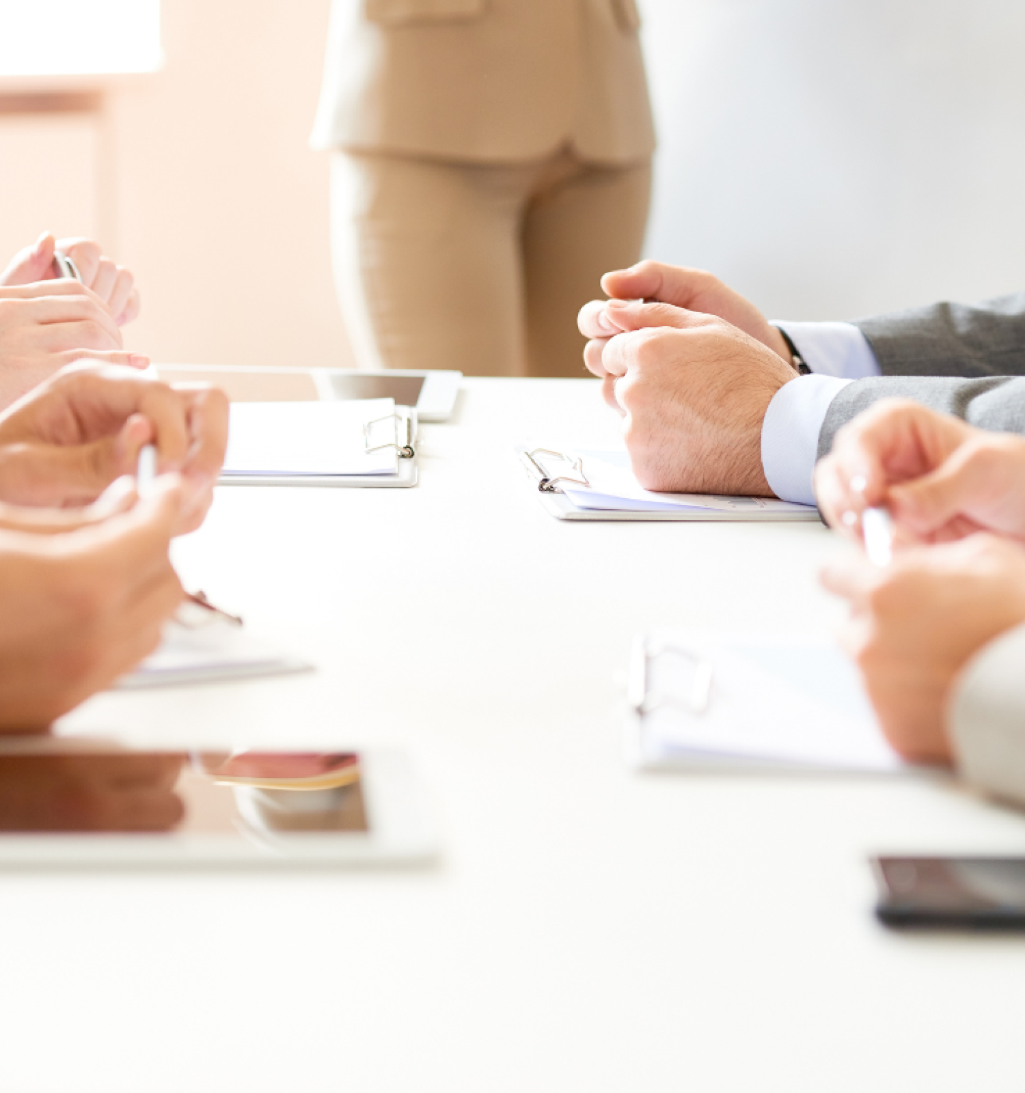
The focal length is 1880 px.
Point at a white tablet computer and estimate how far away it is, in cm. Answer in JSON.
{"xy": [326, 384], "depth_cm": 153.1}
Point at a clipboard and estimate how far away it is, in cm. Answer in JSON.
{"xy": [575, 473], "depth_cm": 123.1}
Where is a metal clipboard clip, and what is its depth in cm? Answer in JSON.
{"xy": [670, 699], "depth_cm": 85.4}
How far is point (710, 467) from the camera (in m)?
1.214
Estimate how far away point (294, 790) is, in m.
0.780
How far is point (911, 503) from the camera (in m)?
0.878
